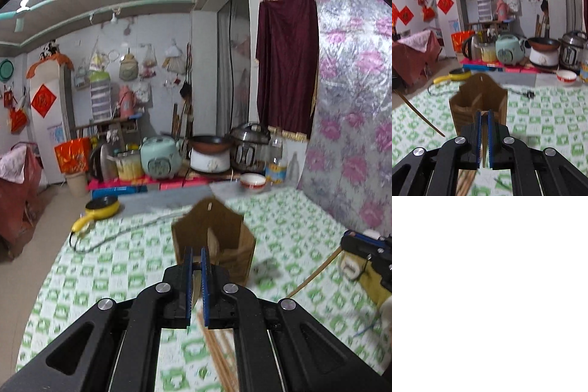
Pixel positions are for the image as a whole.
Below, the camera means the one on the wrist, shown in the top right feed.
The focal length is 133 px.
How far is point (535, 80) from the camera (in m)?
0.747
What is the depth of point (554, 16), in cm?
179.3
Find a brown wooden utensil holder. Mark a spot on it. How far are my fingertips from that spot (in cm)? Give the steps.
Where the fingertips would meet: at (486, 117), depth ≈ 12.9 cm
Brown wooden utensil holder: at (480, 98), depth ≈ 35.7 cm
Ahead = object depth - fingertip depth = 35.7 - 12.9 = 22.8 cm
Right of the fingertips ≈ -1.3 cm
Down from the fingertips ≈ 1.1 cm
Total distance = √(ahead² + right² + down²) = √(22.8² + (-1.3)² + 1.1²) = 22.9 cm
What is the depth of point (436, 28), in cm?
286.0
